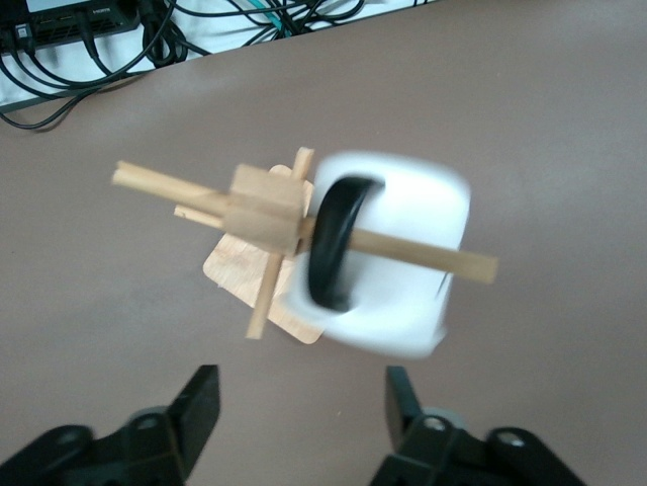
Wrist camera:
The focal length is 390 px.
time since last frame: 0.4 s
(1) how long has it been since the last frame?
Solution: 0.4 s
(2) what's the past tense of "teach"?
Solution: taught
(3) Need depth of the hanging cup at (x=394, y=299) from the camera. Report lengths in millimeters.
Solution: 190 mm
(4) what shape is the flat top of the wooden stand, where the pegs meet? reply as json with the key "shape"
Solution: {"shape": "square"}
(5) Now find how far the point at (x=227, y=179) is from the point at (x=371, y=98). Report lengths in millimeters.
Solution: 205 mm
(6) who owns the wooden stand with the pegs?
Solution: i can't tell who owns it from the photo.
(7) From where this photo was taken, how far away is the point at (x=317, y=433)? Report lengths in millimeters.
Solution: 462 mm
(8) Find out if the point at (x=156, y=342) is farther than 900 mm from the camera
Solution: No
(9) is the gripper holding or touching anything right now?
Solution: no, its jaws are open and there's nothing between them.
